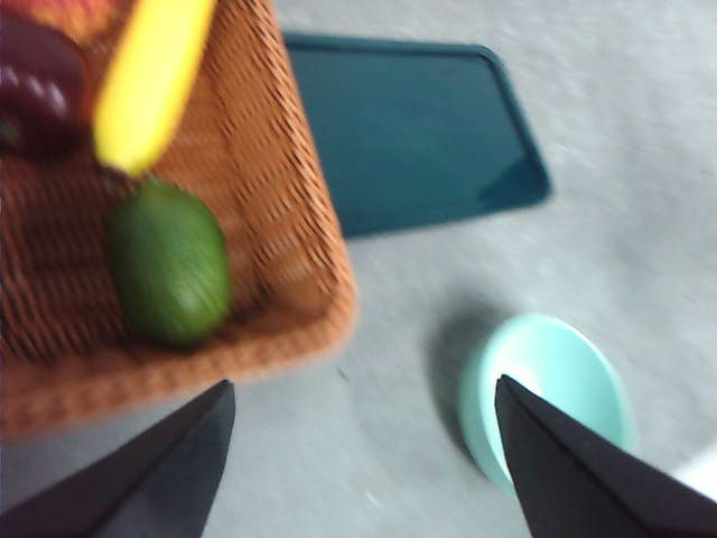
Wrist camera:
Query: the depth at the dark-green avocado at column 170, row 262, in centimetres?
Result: Estimated at 23.5 cm.
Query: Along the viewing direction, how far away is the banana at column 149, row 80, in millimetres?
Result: About 272 mm from the camera.
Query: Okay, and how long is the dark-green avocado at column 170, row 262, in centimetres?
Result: Looks like 8.7 cm.
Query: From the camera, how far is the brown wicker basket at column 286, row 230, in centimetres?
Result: 29.2 cm.
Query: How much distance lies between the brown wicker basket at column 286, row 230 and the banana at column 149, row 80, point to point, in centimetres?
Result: Close to 10.6 cm.
